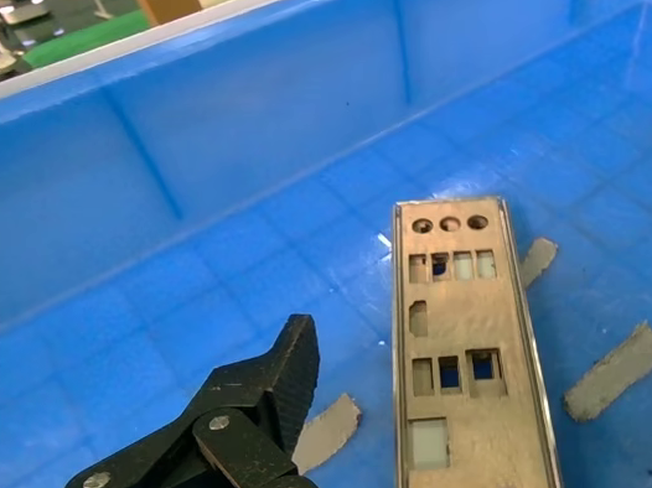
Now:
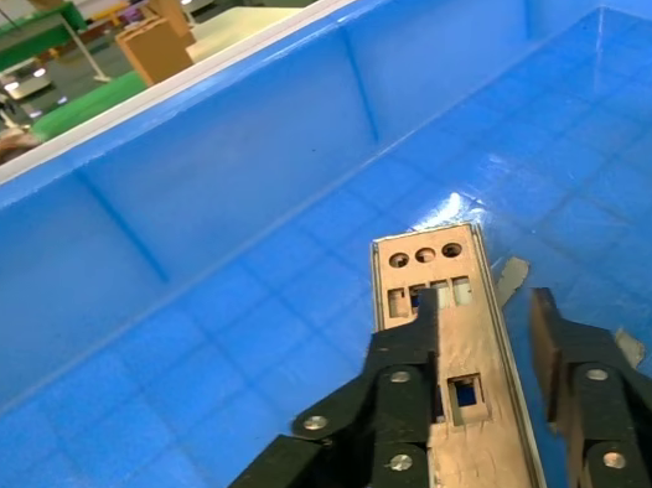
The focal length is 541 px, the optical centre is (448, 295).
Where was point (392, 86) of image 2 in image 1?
[433, 50]
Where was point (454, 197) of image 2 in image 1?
[483, 171]
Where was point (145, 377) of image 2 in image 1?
[150, 314]
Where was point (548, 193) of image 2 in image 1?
[580, 180]
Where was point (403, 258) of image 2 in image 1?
[427, 224]
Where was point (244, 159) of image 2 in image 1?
[277, 103]
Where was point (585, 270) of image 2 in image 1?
[612, 260]
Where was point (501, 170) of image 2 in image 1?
[534, 151]
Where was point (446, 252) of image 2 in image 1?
[472, 223]
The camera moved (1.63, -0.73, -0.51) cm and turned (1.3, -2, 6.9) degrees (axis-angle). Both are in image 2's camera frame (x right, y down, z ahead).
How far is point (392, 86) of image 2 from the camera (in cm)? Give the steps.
In image 1: (433, 50)
Lens distortion: small
Corrected for the turn = (433, 50) rotated by (-1.3, 2, -6.9) degrees = (424, 67)
Parallax in x = 424 - 392 = 32 px
Pixels from centre = 424 - 448 = -24 px
Depth = (focal length · move right - pixels from centre · move ahead) / parallax = (541 · 1.63 - (-24) · (-0.51)) / 32 = (881.83 - 12.24) / 32 = 869.59 / 32 = 27.2 cm
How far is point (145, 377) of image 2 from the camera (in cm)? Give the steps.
In image 1: (150, 314)
Lens distortion: small
Corrected for the turn = (150, 314) rotated by (-1.3, 2, -6.9) degrees = (179, 360)
Parallax in x = 179 - 145 = 34 px
Pixels from centre = 179 - 448 = -269 px
Depth = (focal length · move right - pixels from centre · move ahead) / parallax = (541 · 1.63 - (-269) · (-0.51)) / 34 = (881.83 - 137.19) / 34 = 744.64 / 34 = 21.9 cm
